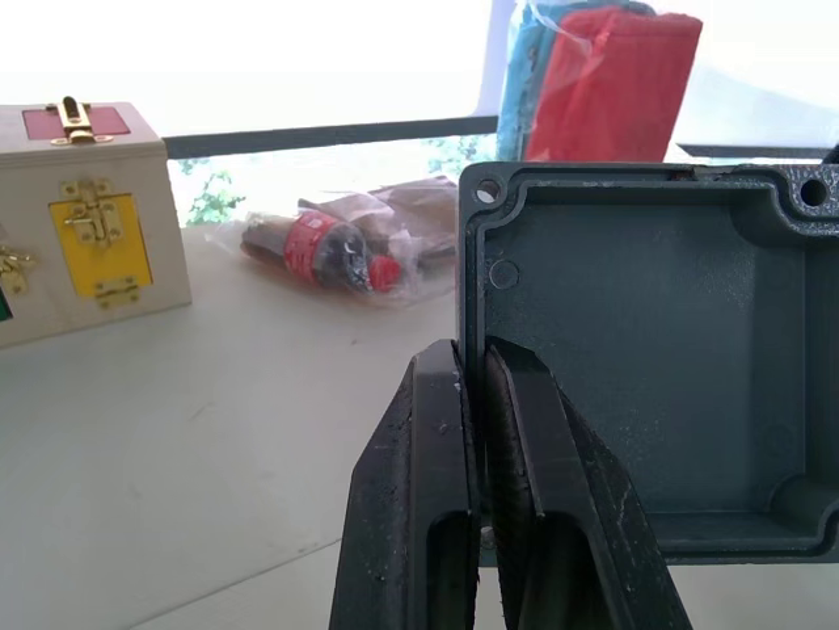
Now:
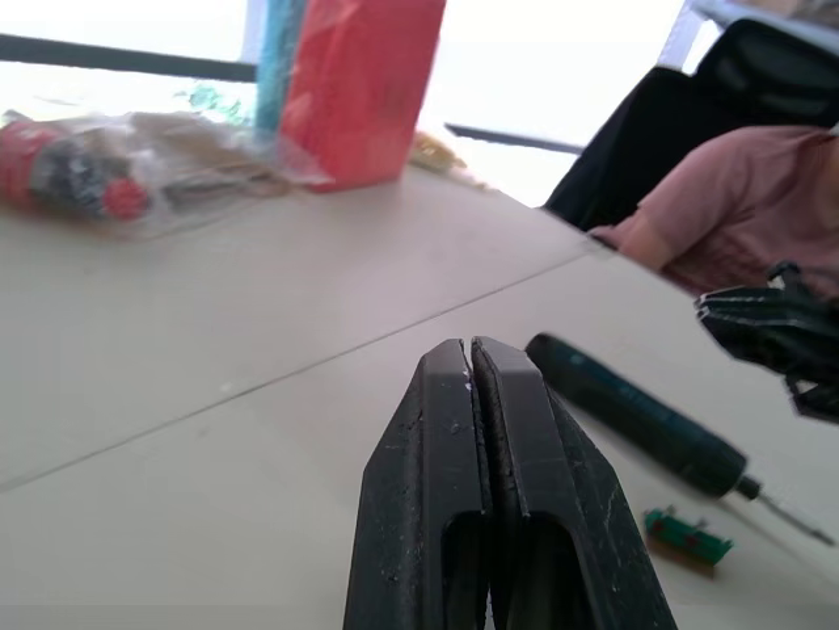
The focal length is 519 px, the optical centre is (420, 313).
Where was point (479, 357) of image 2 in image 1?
on the gripper
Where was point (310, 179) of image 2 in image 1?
hidden
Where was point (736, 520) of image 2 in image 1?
out of view
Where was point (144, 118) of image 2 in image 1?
[399, 193]
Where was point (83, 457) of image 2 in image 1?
hidden
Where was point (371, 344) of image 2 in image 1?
hidden
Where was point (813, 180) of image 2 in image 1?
out of view
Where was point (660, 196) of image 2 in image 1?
out of view
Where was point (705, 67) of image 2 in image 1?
out of view
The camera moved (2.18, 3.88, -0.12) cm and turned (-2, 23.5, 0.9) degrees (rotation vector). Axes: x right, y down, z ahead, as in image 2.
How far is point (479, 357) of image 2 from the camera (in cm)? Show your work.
In image 1: it moves with the camera, so can't triangulate
Depth ≈ 8.4 cm
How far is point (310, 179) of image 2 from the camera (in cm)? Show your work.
In image 1: hidden, so can't triangulate
Depth ≈ 53.1 cm
